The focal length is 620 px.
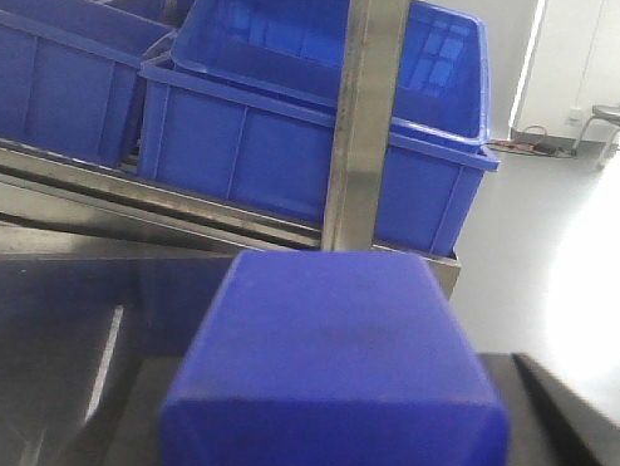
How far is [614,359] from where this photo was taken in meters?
2.040

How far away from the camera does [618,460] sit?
0.249ft

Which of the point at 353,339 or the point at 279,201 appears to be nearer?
the point at 353,339

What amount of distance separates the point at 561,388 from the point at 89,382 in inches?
18.99

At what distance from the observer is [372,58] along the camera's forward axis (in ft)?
2.300

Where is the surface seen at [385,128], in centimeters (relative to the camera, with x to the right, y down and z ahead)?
(8.9, -12.3, 73.0)

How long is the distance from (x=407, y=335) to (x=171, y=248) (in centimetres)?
72.1

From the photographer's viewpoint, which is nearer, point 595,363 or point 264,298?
point 264,298

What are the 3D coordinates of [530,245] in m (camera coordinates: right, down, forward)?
(1.047, 0.059, 2.945)

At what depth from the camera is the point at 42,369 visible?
0.525 meters

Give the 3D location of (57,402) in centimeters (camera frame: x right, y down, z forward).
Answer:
(-19.4, 13.0, 48.8)

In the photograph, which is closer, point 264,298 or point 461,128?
point 264,298

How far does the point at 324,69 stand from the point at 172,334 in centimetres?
63.7

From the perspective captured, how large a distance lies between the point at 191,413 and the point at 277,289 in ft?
0.108

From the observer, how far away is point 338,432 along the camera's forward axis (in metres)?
0.071

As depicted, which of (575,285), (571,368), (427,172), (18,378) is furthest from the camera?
(575,285)

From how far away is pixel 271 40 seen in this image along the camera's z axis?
1069mm

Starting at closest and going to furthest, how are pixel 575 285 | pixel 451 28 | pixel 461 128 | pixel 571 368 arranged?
pixel 461 128 → pixel 451 28 → pixel 571 368 → pixel 575 285

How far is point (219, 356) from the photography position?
8.1 centimetres

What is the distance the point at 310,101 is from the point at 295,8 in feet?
1.076

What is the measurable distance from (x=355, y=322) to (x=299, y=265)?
0.023 meters

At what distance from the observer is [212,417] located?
0.071 metres

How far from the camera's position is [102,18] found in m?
1.057
